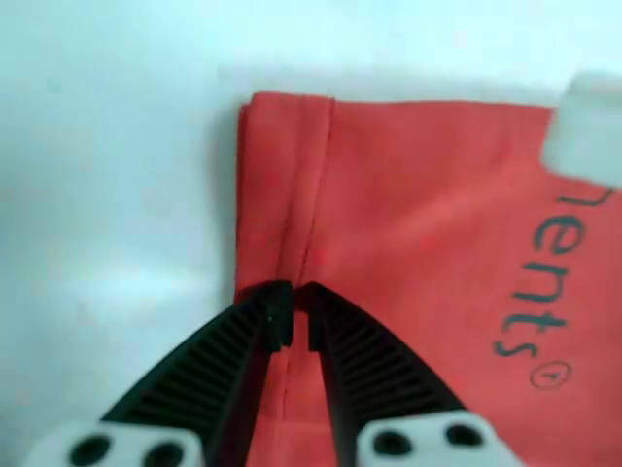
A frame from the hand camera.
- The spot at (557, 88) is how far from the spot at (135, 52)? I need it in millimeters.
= 110
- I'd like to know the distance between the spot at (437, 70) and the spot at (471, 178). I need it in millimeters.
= 32
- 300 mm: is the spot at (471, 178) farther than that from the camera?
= Nope
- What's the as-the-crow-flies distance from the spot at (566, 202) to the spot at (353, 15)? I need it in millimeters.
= 82
